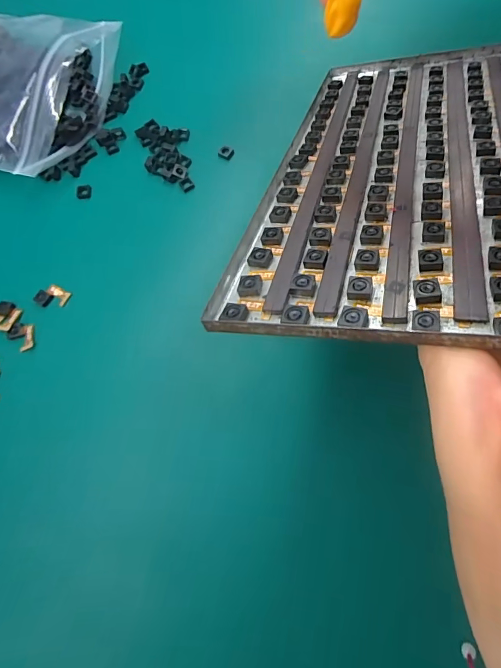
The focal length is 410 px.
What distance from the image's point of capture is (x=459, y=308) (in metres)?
0.126

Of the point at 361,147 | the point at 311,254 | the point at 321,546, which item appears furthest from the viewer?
the point at 321,546

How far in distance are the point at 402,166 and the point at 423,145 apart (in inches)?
0.88

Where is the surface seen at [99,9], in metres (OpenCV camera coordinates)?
(-0.143, -0.314, 0.374)

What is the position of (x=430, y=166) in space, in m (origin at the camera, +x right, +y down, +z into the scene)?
(0.086, -0.080, 0.176)

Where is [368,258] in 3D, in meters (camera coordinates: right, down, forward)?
(0.047, -0.030, 0.151)

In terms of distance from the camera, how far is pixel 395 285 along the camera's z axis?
0.139m

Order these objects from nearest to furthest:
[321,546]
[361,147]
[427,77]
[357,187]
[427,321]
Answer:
1. [427,321]
2. [357,187]
3. [361,147]
4. [427,77]
5. [321,546]

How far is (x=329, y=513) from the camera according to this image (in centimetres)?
35.7

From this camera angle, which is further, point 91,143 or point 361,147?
point 91,143

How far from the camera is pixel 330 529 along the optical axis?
350 millimetres

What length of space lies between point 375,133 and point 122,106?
19.8cm

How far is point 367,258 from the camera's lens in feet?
0.496

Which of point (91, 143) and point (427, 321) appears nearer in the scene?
point (427, 321)

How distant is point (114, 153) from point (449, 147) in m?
0.231

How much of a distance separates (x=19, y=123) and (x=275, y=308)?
0.769ft

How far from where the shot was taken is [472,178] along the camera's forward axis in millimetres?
168

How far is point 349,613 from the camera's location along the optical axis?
307 mm

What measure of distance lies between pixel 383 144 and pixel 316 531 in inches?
11.53

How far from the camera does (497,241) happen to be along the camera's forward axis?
0.459 feet

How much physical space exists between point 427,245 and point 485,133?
0.290ft

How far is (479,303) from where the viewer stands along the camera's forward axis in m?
0.124

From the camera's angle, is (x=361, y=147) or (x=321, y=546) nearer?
(x=361, y=147)
